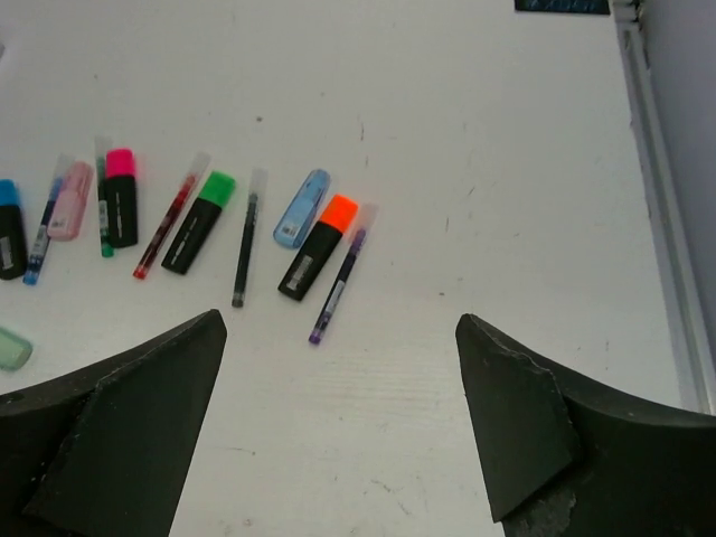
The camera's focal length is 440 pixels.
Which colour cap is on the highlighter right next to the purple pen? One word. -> Orange
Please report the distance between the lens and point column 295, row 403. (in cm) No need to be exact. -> In camera coordinates, point column 295, row 403 has a depth of 35 cm.
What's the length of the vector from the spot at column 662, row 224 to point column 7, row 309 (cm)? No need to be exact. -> The real-world distance between the spot at column 662, row 224 and point column 7, row 309 is approximately 61 cm.
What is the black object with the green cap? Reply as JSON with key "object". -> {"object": "highlighter"}
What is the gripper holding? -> The gripper isn't holding anything.
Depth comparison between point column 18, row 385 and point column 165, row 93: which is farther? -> Comparing point column 165, row 93 and point column 18, row 385, the more distant object is point column 165, row 93.
